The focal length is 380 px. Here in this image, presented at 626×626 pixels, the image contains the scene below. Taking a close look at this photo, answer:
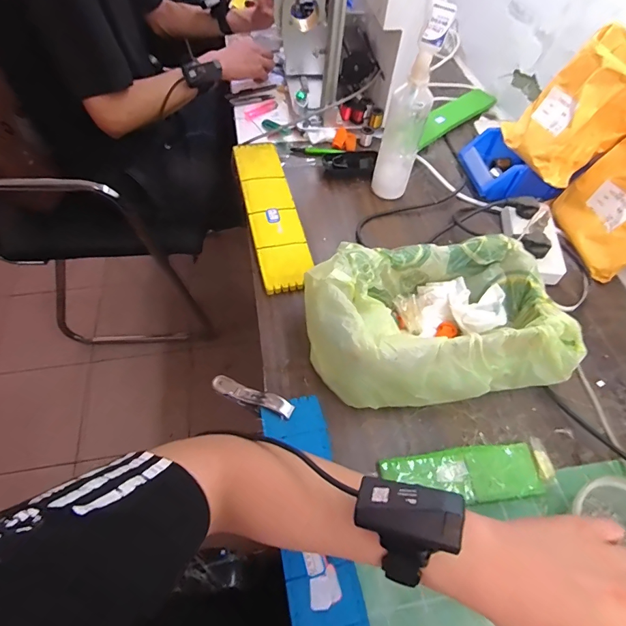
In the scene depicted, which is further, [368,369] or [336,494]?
[368,369]

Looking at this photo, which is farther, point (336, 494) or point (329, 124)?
point (329, 124)

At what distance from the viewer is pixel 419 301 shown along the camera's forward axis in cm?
51.6

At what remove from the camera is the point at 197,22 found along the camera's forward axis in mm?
908

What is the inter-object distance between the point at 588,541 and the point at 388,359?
0.208 metres

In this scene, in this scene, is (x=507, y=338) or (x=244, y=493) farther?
(x=507, y=338)

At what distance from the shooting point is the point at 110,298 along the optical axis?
4.359 feet

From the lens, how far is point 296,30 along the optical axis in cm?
76.8

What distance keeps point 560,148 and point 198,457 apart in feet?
2.173

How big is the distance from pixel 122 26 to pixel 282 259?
0.679 m

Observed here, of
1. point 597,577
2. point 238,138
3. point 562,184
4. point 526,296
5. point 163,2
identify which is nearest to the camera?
point 597,577

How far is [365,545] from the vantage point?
0.919 ft

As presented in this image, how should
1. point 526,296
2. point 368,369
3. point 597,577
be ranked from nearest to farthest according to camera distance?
point 597,577, point 368,369, point 526,296

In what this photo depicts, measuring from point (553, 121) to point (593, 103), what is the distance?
54 mm

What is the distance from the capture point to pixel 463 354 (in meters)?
0.419

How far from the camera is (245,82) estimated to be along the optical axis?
33.30 inches

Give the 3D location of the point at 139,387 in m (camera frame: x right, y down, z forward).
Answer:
(-0.556, 0.239, 1.221)

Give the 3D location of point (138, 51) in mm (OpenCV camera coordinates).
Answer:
(-411, -617, 898)

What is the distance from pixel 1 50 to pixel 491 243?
958mm

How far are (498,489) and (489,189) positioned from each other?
1.608 feet

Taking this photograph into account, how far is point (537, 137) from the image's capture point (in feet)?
2.037

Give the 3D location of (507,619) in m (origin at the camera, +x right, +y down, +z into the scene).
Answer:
(0.128, 0.202, 0.251)

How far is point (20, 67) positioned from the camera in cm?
76.7
